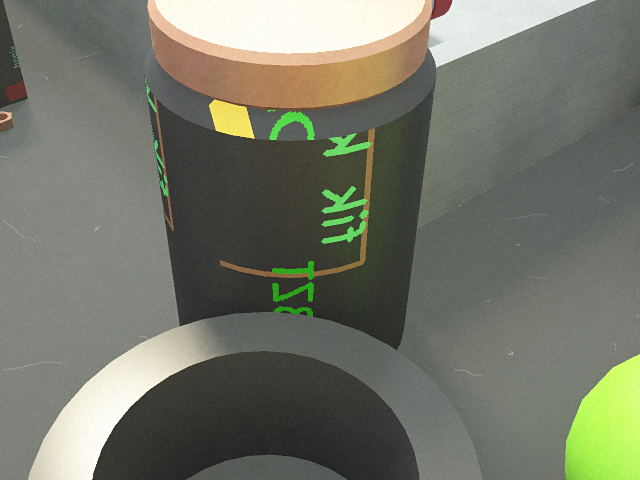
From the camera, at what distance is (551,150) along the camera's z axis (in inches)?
14.57

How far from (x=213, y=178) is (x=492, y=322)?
5.30 inches

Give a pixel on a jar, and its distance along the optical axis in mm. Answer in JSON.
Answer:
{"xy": [292, 154], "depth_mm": 188}

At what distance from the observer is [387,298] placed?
0.238 meters

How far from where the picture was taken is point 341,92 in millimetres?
184

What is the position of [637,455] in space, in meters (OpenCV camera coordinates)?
(0.074, 0.050, 0.184)

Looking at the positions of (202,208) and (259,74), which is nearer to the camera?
(259,74)

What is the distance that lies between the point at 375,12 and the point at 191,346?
0.100m

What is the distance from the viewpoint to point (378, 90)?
0.620 feet

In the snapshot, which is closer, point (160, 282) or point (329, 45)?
point (329, 45)

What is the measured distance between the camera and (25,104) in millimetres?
398

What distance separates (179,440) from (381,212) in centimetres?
8.6

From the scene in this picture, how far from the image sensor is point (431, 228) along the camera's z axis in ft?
1.077

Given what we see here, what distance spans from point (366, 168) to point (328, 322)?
0.048 m

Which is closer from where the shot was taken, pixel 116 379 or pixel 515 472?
pixel 116 379

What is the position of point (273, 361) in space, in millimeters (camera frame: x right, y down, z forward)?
(-13, 33, 214)

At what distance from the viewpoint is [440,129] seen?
301 mm

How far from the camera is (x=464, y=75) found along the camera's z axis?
29.2 cm
